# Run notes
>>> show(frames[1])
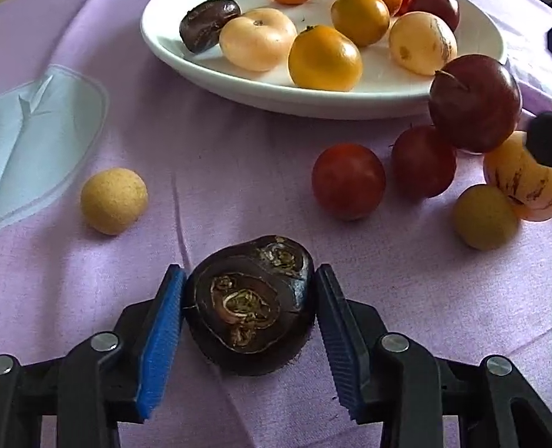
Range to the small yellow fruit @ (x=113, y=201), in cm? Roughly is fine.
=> 13 cm
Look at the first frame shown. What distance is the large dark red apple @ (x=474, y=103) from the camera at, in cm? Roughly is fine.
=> 12 cm
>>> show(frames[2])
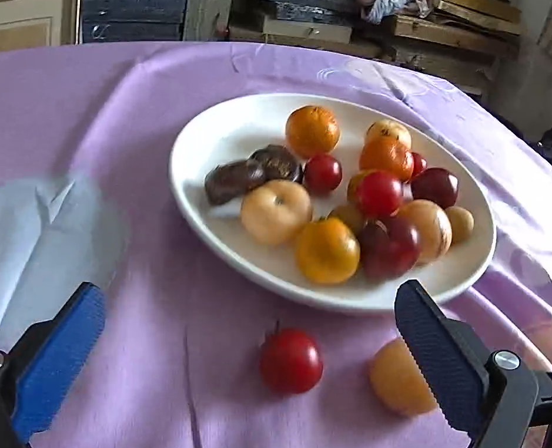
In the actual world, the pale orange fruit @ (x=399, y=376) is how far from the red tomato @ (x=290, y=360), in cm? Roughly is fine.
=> 6 cm
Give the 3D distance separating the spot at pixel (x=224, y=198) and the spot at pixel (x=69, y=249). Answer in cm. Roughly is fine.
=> 11 cm
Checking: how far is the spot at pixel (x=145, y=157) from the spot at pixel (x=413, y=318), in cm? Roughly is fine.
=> 26 cm
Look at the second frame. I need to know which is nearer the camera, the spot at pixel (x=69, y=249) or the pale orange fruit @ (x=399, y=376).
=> the pale orange fruit @ (x=399, y=376)
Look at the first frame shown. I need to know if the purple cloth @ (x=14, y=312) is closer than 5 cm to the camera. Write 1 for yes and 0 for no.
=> 0
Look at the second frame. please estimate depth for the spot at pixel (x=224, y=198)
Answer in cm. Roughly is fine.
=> 23 cm
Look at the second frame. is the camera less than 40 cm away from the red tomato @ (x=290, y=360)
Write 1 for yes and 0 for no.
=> 1
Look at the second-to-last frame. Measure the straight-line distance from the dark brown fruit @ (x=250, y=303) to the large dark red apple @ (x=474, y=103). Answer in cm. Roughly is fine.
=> 11 cm
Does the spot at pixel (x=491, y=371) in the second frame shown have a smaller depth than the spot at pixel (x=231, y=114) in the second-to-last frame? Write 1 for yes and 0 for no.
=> 1
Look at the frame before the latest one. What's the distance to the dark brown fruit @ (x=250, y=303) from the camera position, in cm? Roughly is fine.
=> 11 cm
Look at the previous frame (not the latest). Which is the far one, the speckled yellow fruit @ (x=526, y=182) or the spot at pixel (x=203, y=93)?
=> the spot at pixel (x=203, y=93)
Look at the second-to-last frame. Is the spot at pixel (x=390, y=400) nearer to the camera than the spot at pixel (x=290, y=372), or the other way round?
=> the spot at pixel (x=390, y=400)
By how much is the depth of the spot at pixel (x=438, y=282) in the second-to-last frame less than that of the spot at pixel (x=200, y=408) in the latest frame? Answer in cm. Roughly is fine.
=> 2 cm
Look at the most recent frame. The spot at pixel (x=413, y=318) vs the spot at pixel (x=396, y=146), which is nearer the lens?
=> the spot at pixel (x=413, y=318)
